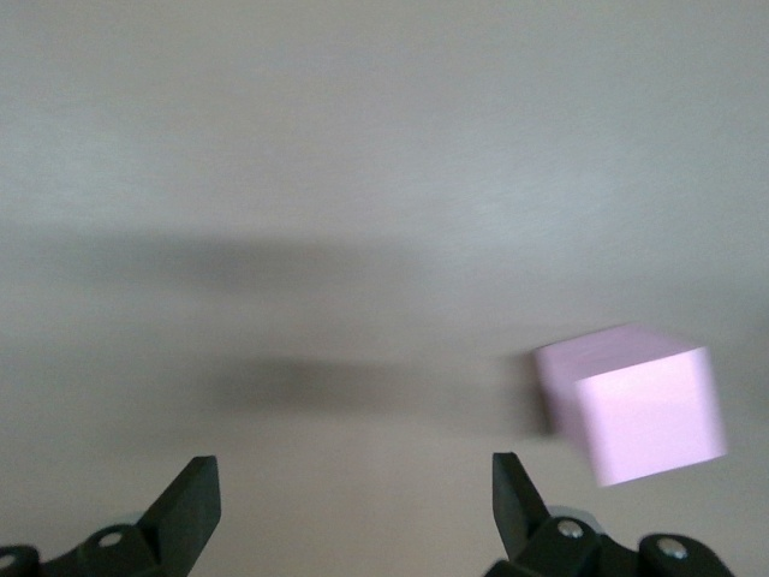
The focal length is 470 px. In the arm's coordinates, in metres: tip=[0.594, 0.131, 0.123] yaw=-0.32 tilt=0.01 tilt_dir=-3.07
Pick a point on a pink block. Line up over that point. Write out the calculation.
Pink block: pixel (631, 391)
Spot straight below the gripper: (369, 361)
Offset right in the image ≈ 0.134 m
Offset up in the image ≈ -0.002 m
Image right, in the arm's axes = (cos(yaw), sin(yaw)) = (cos(-0.32), sin(-0.32)) = (0.949, -0.315)
Image up, in the arm's axes = (-sin(yaw), cos(yaw)) = (0.315, 0.949)
Move = offset right × image right + offset up × image up = 0.134 × (0.949, -0.315) + (-0.002) × (0.315, 0.949) = (0.127, -0.044) m
Target = tip + move = (0.594, 0.131) + (0.127, -0.044) = (0.721, 0.087) m
Length of the move = √(0.127² + (-0.044)²) = 0.134 m
Lined up before moving (within 0.02 m)? 0.134 ≥ 0.02, so no
